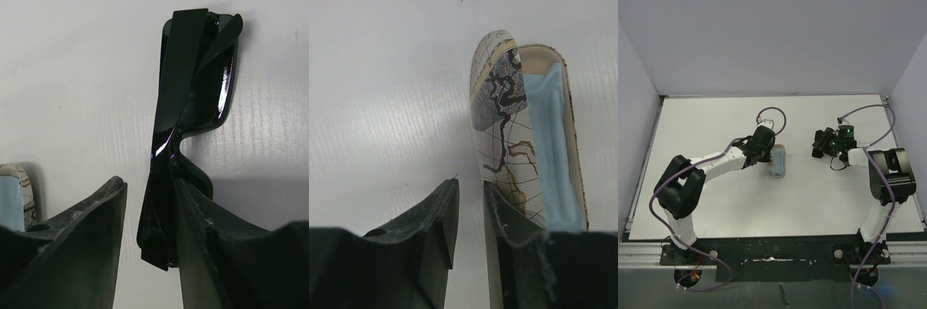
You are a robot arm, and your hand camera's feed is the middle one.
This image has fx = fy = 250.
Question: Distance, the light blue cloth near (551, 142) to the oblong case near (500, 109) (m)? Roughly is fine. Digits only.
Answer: 0.08

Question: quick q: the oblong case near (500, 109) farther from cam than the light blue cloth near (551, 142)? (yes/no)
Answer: no

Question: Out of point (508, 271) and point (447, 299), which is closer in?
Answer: point (508, 271)

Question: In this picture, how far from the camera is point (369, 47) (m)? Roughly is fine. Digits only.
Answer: 0.19

